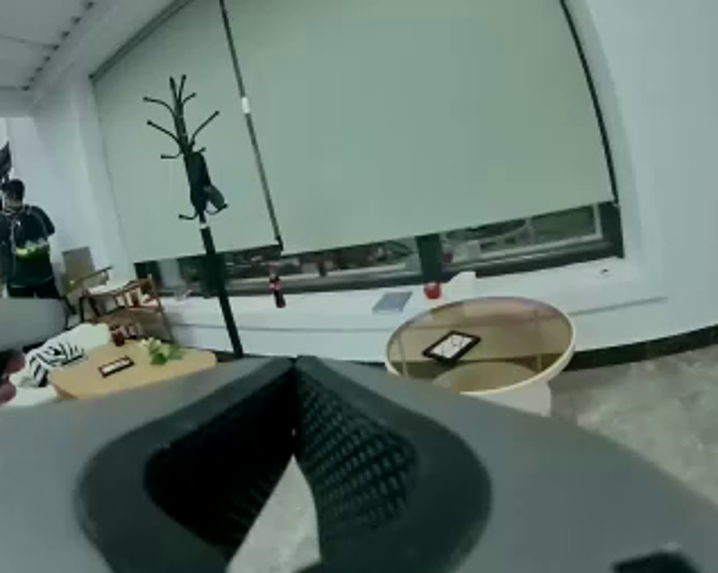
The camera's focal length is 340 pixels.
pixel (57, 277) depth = 2.85 m
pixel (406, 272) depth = 1.92 m
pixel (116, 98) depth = 2.08 m
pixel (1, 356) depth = 0.15 m
